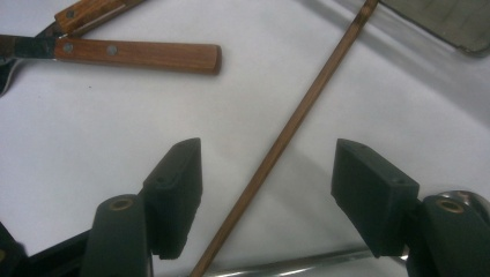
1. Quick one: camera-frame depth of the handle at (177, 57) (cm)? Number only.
13.8
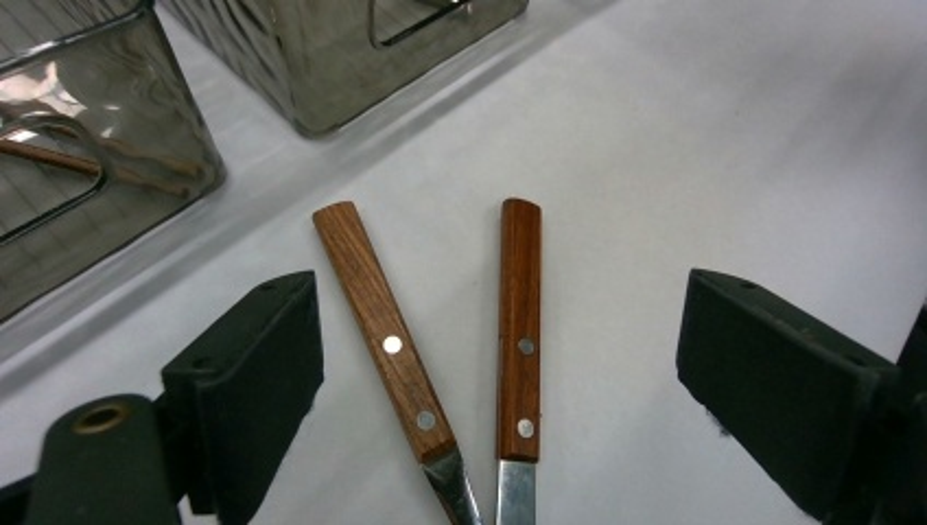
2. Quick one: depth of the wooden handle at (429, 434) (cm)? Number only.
14.5
